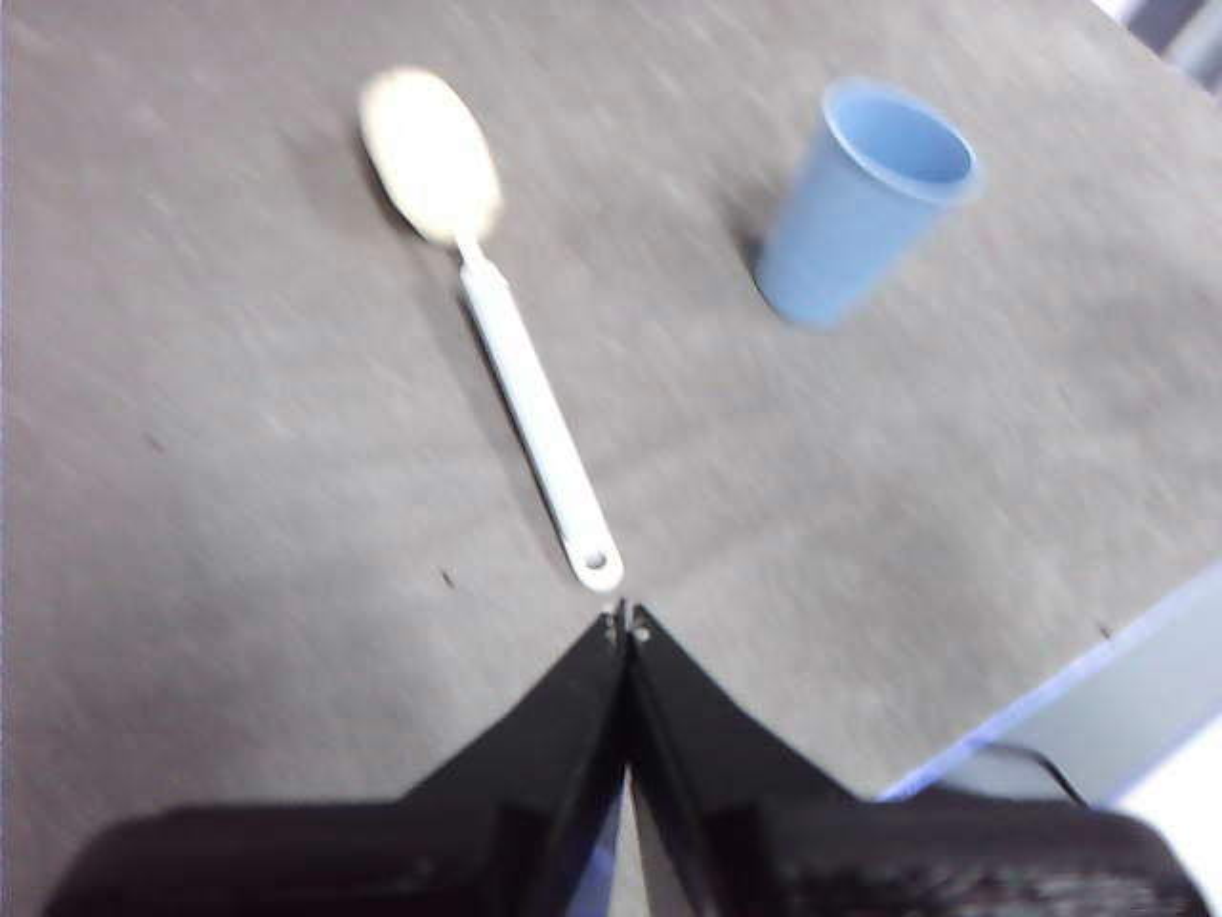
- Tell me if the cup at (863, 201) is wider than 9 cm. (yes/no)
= No.
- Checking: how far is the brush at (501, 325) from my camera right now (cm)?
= 39.2
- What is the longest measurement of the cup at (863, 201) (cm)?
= 13.3
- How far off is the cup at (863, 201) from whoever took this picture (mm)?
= 432
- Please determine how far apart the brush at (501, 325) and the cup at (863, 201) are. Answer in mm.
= 191
